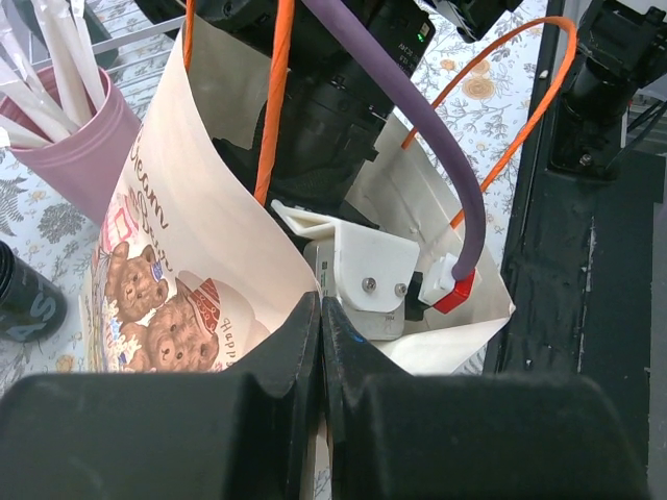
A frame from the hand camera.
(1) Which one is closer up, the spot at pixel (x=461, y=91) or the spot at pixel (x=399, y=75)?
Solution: spot at pixel (x=399, y=75)
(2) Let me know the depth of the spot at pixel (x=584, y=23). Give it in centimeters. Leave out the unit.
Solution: 38.7
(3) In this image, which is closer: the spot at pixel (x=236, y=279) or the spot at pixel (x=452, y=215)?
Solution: spot at pixel (x=236, y=279)
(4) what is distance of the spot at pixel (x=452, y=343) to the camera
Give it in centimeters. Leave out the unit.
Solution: 15.6
